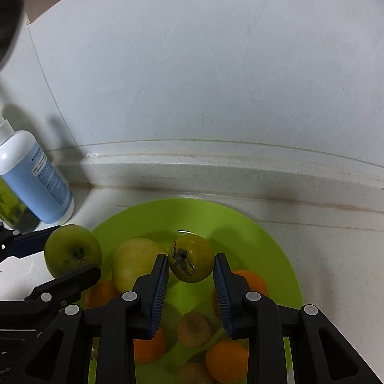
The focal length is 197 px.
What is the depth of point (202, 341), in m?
0.11
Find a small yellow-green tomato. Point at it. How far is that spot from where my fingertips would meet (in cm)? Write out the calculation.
Where the fingertips would meet: pixel (192, 260), depth: about 12.9 cm
Small yellow-green tomato: pixel (193, 258), depth: about 10.7 cm
Ahead = object depth - fingertip depth = 10.7 - 12.9 = -2.2 cm
Right of the fingertips: about 0.0 cm
Down from the fingertips: about -0.7 cm
Total distance = sqrt(ahead^2 + right^2 + down^2) = sqrt((-2.2)^2 + 0.0^2 + (-0.7)^2) = 2.3 cm
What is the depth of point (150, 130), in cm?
19.0
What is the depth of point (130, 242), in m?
0.14
